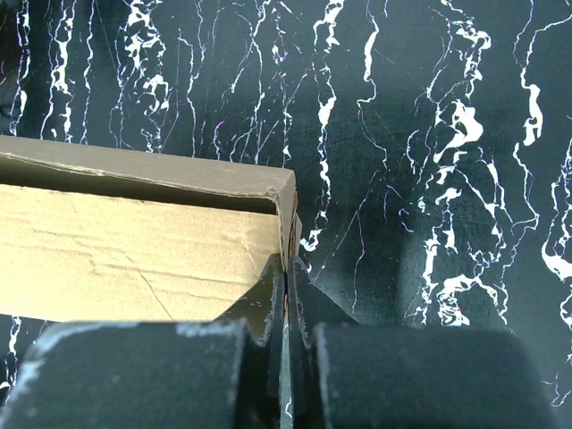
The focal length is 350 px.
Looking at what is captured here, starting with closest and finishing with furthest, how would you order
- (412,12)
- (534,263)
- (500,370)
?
(500,370)
(534,263)
(412,12)

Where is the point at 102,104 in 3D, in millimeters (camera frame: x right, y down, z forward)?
(-212, -129, 392)

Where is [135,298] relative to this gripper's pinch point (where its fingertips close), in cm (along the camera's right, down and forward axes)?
(-7.1, 1.8, 1.5)

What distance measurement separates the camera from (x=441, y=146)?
0.309 m

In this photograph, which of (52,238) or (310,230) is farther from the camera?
(310,230)

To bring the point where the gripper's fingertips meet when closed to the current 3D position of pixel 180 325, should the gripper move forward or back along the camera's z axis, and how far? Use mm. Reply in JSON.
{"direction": "back", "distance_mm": 114}

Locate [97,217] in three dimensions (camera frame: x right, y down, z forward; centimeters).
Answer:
(-9.2, 0.0, 16.7)

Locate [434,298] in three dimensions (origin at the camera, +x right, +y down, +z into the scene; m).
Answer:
(0.126, 0.070, 0.303)

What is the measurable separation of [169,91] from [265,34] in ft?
0.388

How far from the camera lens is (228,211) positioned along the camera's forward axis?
0.154 meters

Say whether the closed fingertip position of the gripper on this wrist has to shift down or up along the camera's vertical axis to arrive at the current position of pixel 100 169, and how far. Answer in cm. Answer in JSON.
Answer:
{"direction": "up", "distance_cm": 4.3}

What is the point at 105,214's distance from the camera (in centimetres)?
16.6

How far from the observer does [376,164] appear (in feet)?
1.052

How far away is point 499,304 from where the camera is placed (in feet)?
0.956

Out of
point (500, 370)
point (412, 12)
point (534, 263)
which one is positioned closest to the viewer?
point (500, 370)

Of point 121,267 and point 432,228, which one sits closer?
point 121,267

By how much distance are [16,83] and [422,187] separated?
484mm

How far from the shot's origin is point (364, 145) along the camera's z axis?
0.324 metres

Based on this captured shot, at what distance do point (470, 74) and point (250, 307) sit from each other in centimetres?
31.4

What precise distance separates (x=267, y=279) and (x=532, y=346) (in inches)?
11.07

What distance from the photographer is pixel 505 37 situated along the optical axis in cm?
30.2

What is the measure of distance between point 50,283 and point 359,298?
23.7 cm

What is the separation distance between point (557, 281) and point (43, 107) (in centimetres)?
55.8

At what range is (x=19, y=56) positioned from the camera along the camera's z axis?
0.423m

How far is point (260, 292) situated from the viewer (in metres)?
0.102

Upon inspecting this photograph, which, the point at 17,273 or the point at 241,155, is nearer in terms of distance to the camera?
the point at 17,273

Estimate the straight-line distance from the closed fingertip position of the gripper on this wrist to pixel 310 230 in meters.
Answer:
0.183
